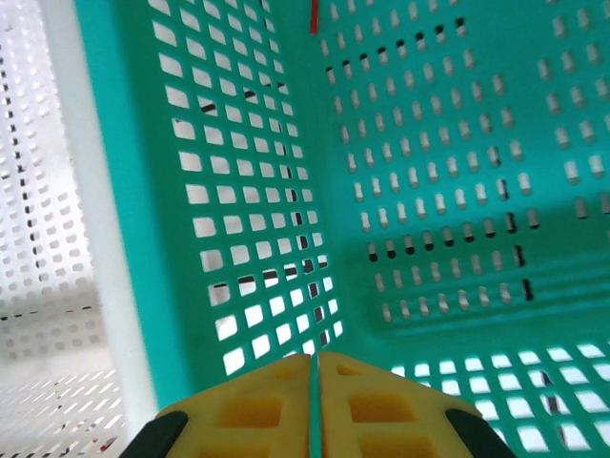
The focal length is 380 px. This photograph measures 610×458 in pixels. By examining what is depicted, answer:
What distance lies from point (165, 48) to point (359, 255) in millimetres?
121

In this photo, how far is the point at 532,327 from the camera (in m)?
0.160

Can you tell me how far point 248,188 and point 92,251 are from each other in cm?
5.9

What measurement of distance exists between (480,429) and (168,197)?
0.094m

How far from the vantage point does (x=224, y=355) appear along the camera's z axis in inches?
4.59

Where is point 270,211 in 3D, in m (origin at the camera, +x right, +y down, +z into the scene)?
(-0.014, -0.009, 0.154)

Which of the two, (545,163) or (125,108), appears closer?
(125,108)

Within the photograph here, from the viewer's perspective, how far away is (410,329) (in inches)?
7.12

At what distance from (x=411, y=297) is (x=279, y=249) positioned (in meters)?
0.070

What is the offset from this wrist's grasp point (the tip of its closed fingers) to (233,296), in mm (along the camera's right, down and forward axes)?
(-25, -14, 31)

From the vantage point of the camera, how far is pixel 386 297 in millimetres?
184

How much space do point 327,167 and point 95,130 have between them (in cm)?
10.9

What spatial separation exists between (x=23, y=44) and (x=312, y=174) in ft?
0.748

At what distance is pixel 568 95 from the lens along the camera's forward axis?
0.156 m

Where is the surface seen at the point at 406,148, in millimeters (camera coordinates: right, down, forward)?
(48, -40, 179)

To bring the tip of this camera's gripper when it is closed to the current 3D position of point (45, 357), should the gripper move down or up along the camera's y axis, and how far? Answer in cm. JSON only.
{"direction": "down", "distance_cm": 5.2}

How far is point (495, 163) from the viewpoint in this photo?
6.59 inches

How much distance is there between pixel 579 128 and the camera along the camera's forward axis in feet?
0.509

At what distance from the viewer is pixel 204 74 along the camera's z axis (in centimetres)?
14.1

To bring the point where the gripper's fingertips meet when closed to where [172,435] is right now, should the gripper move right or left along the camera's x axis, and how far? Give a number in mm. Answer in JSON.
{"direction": "left", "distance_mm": 23}

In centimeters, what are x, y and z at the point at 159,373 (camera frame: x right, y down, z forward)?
(-4.0, 3.9, 10.3)

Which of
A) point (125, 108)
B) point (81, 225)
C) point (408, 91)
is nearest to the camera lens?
point (125, 108)

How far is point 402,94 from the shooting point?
0.585 ft

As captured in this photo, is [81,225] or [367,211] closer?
[367,211]

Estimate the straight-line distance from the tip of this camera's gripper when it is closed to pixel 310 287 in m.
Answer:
0.075

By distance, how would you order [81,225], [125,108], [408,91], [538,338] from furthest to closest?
[81,225]
[408,91]
[538,338]
[125,108]

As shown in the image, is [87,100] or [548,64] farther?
[548,64]
